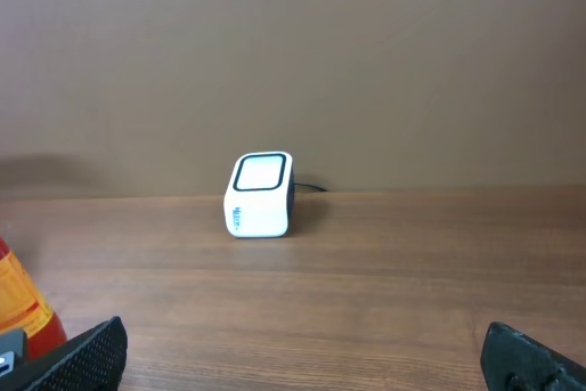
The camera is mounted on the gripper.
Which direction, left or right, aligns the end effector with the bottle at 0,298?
Left
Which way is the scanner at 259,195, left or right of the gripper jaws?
Left
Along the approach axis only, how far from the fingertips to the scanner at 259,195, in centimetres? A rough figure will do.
Approx. 40 cm
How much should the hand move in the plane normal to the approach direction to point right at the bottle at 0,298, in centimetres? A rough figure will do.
24 cm to the left, 12 cm down
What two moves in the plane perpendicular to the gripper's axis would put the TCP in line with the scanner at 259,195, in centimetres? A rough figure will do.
6 cm to the left, 13 cm down
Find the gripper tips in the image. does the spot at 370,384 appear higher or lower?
Lower
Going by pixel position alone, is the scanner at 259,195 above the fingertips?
Yes
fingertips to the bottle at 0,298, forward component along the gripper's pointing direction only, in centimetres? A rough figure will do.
Approx. 16 cm
